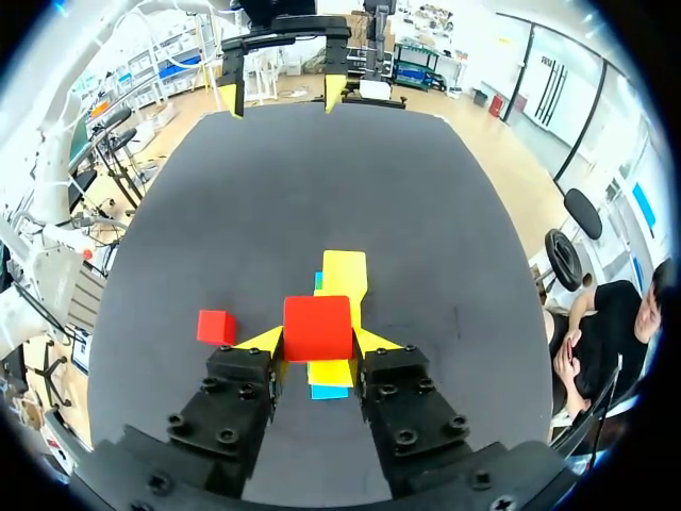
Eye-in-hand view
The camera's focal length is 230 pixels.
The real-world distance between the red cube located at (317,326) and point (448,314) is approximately 7.6 inches.
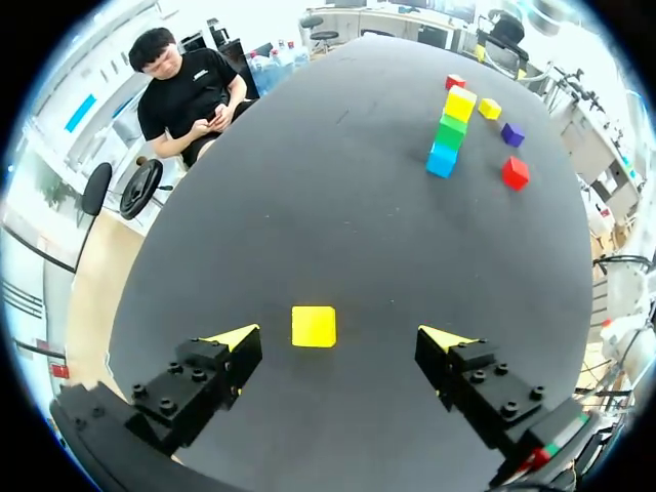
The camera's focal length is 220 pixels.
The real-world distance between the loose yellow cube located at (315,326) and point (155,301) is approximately 8.8 inches.
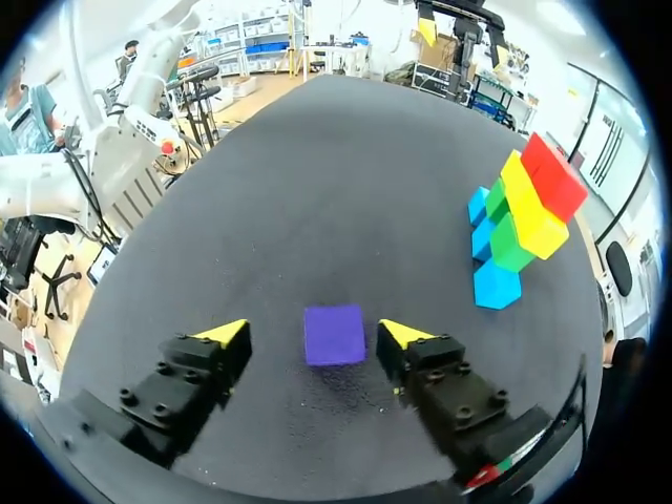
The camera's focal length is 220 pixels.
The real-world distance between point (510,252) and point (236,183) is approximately 9.8 inches.
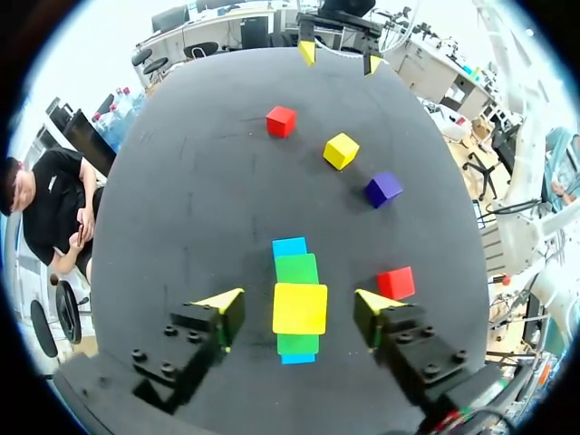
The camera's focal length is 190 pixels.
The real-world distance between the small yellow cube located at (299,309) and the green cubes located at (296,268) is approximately 1.6 inches.
